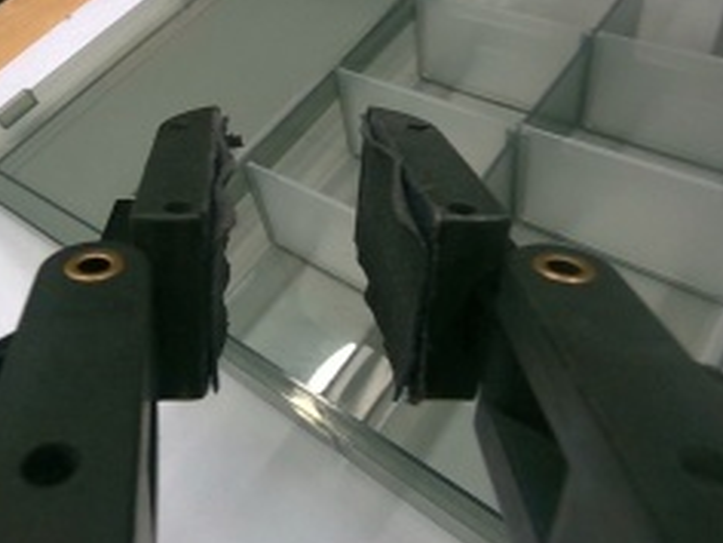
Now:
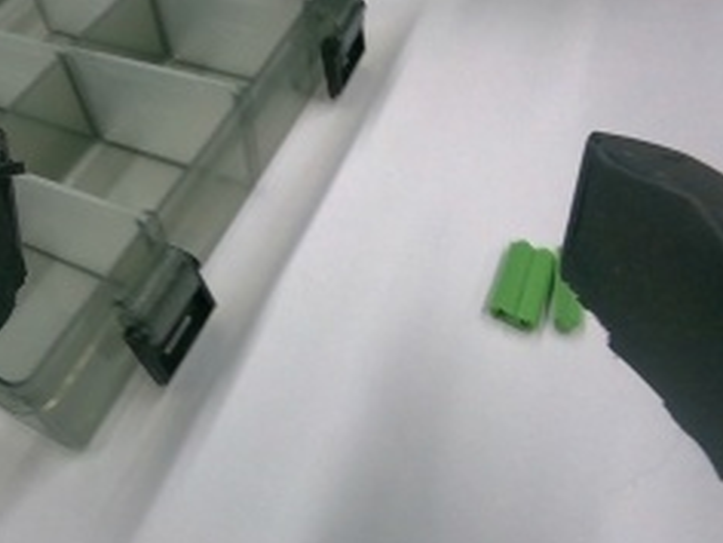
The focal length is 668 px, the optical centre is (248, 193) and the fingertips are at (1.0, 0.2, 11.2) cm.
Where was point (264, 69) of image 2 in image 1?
out of view
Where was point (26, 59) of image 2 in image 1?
[468, 135]
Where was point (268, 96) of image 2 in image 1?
out of view
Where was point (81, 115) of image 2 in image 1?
[507, 196]
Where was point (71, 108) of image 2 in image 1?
[501, 189]
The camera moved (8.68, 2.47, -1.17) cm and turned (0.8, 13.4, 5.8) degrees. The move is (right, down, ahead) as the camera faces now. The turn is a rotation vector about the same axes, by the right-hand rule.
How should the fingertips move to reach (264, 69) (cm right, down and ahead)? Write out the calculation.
In image 1: out of view, so can't triangulate
Depth by eye: about 19.3 cm
Right of the camera = (x - centre x) * depth / focal length = (264 - 248) * 19.3 / 668 = 0.5 cm
Down from the camera = (y - centre y) * depth / focal length = (69 - 193) * 19.3 / 668 = -3.6 cm
Offset = (right, down, depth) - fingertips = (0.5, -3.6, 19.3) - (1.0, 0.2, 11.2) = (-0.5, -3.8, 8.1) cm
Between the fingers? no
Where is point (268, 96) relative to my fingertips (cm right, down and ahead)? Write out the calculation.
In image 1: out of view, so can't triangulate
Depth by eye: about 20.1 cm
Right of the camera = (x - centre x) * depth / focal length = (268 - 248) * 20.1 / 668 = 0.6 cm
Down from the camera = (y - centre y) * depth / focal length = (96 - 193) * 20.1 / 668 = -2.9 cm
Offset = (right, down, depth) - fingertips = (0.6, -2.9, 20.1) - (1.0, 0.2, 11.2) = (-0.4, -3.1, 8.9) cm
Between the fingers? no
